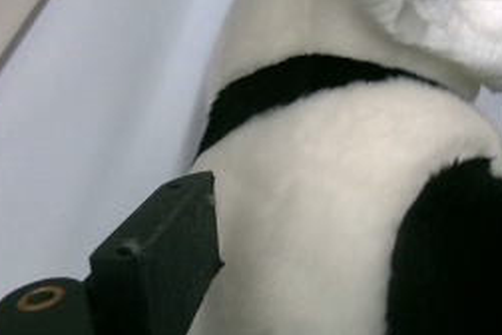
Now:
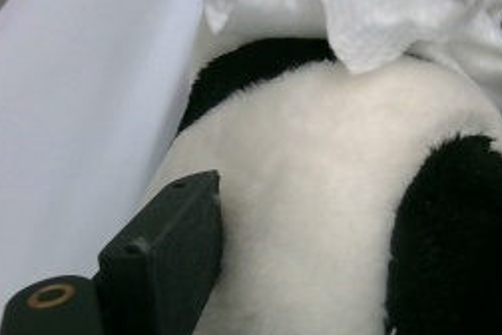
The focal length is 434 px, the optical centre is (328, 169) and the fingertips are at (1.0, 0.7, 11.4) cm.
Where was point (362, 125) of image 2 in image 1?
[367, 151]
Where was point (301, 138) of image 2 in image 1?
[312, 162]
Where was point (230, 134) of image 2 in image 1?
[248, 157]
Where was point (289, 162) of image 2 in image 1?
[300, 185]
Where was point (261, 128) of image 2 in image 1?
[276, 152]
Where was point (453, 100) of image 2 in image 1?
[451, 126]
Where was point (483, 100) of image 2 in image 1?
[481, 123]
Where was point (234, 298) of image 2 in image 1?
[248, 314]
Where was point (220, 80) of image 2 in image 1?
[239, 103]
